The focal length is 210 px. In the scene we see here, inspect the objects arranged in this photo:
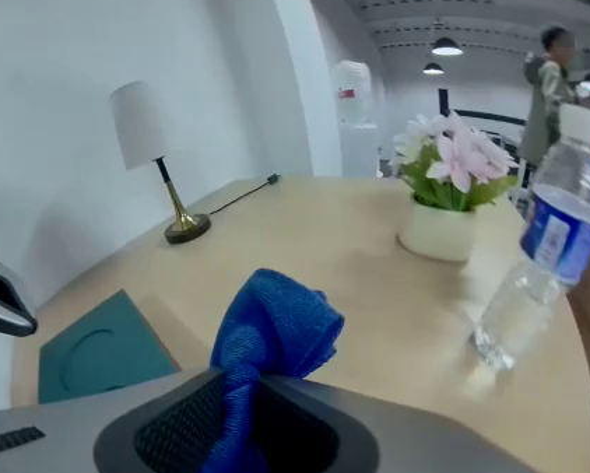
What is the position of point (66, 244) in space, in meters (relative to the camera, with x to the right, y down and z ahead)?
(-0.628, -0.002, 0.376)

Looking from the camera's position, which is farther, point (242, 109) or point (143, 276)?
point (242, 109)

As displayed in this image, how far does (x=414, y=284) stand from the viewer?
283 millimetres

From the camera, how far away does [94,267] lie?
437mm

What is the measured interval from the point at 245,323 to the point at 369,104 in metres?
1.79

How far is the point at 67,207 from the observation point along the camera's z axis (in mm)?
378

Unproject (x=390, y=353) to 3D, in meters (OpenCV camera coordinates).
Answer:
(0.106, 0.118, 0.202)

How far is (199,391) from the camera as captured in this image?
0.215ft

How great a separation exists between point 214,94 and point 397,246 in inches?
36.49

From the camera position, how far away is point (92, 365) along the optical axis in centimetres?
12.1

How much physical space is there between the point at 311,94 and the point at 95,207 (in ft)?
3.62

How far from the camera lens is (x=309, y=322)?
10.3cm

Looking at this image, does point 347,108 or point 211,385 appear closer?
point 211,385

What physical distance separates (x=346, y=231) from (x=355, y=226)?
1.18 inches

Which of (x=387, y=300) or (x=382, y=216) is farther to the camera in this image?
(x=382, y=216)

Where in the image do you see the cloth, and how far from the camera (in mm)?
[264,360], 97 mm

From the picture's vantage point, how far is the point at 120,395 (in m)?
0.05

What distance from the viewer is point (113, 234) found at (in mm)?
506
